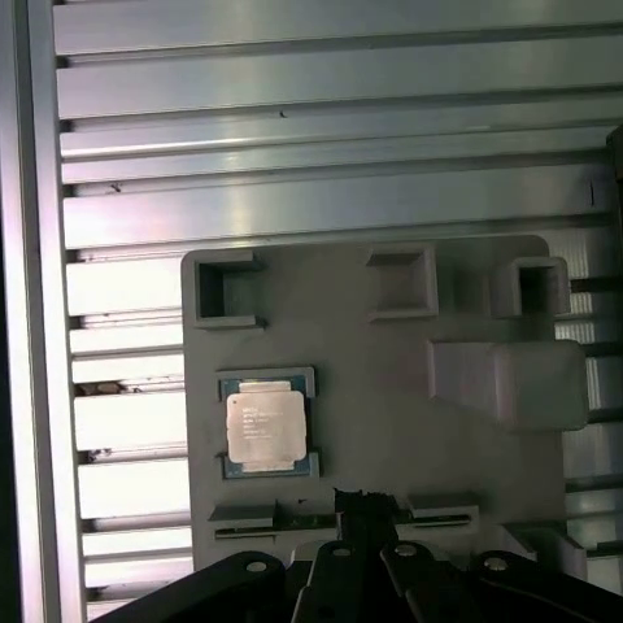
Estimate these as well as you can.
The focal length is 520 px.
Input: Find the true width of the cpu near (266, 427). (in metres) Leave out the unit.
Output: 0.044
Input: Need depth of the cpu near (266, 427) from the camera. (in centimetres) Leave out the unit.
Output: 28.2
